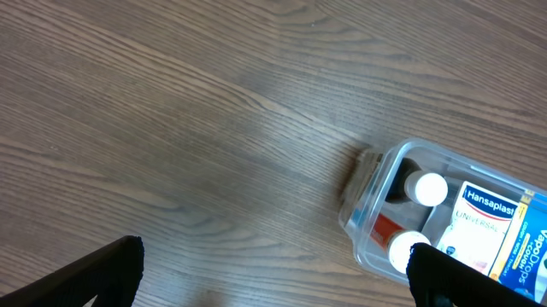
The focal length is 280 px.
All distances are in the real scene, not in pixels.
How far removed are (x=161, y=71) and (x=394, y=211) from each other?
0.341m

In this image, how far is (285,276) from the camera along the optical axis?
35.6cm

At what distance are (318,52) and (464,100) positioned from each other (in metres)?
0.203

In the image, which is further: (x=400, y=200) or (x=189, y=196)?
(x=189, y=196)

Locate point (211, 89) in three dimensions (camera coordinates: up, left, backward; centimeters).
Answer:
(7.7, 7.6, -33.3)

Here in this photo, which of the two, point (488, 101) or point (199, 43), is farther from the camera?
point (488, 101)

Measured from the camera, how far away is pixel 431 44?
13.83 inches

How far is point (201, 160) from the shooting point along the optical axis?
337 mm

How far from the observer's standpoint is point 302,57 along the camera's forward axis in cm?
33.9

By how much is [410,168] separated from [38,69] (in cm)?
42.4

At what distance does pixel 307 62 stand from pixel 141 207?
26.8 centimetres

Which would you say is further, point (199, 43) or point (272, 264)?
point (272, 264)

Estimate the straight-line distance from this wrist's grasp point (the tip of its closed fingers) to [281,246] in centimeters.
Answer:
27.1

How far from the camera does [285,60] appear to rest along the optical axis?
33.8 cm

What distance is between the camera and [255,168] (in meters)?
0.343

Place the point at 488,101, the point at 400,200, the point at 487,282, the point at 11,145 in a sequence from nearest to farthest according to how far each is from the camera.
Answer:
the point at 487,282 → the point at 400,200 → the point at 11,145 → the point at 488,101

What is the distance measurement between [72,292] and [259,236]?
29.7 centimetres

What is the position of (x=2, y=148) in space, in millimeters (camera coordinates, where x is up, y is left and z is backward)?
(6, 314, -318)

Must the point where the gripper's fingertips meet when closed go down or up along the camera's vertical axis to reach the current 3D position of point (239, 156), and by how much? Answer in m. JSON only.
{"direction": "up", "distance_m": 0.031}

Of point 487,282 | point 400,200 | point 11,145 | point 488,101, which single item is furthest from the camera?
point 488,101

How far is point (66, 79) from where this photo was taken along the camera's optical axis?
0.319 meters

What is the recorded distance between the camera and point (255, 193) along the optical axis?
345mm

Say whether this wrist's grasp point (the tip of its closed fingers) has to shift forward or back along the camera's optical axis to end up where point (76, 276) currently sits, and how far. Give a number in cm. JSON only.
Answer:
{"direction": "back", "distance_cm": 3.1}

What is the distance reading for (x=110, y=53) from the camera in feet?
1.052

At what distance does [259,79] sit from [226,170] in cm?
11.7

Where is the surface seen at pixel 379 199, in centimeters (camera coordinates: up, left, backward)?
(-4.1, -9.6, -25.4)

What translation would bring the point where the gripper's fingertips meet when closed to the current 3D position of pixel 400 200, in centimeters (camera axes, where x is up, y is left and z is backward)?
(-1.3, -12.7, -18.3)
